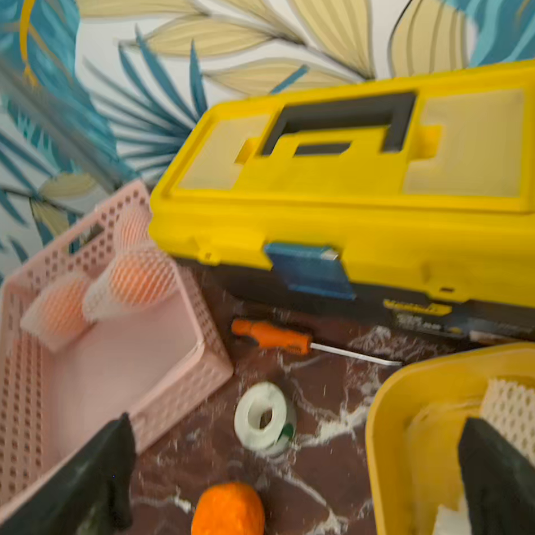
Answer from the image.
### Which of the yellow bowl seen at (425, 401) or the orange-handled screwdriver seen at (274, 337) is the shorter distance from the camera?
Closer: the yellow bowl

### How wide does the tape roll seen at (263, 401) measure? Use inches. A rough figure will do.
I'd say 2 inches.

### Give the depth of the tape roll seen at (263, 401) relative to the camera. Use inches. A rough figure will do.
Roughly 14 inches.

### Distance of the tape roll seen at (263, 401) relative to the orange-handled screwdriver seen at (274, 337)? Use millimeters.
Estimated: 61 millimeters.

